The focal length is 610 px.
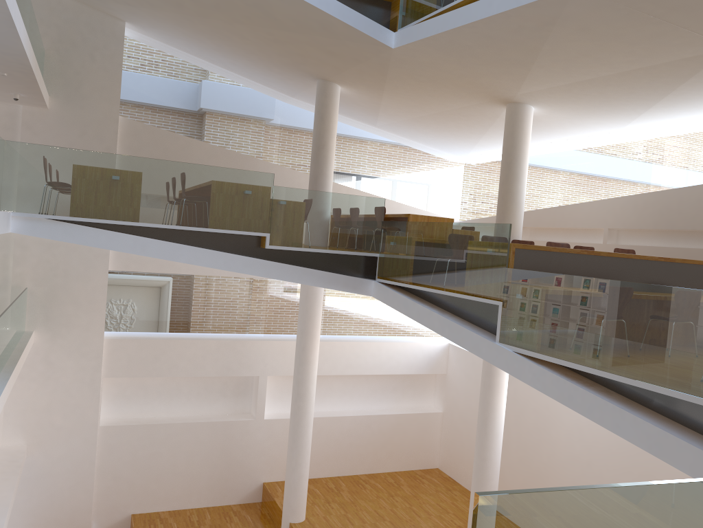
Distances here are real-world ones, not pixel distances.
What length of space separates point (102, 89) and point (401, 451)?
32.2 feet

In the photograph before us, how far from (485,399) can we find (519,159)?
12.6 feet

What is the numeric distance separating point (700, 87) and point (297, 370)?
24.7ft

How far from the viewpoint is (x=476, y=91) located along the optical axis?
946 centimetres

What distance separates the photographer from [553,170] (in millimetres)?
11577

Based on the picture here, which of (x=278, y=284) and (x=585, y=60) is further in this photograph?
(x=278, y=284)

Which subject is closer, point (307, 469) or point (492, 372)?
point (492, 372)

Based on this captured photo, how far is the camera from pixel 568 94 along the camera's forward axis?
8715 millimetres

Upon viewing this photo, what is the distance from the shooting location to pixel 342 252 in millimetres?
8240

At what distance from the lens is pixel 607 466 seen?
982 cm

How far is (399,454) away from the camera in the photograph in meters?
14.0

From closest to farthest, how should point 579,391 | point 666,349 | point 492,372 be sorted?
point 666,349 → point 579,391 → point 492,372

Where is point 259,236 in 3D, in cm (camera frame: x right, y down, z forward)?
(-122, -37, 805)

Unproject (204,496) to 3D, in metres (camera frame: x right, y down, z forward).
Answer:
(-2.95, 4.68, 12.26)

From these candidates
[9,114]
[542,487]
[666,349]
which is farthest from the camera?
[542,487]

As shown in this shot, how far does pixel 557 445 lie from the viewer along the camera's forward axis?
1088cm

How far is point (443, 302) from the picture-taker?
747 centimetres

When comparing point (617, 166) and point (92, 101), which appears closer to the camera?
point (617, 166)

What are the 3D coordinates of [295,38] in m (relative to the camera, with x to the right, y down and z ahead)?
(-0.84, -3.38, 9.12)

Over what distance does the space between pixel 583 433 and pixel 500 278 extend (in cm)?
545

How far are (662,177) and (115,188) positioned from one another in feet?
25.8

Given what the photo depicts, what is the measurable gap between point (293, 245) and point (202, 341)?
494 cm

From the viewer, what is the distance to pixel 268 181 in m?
7.77
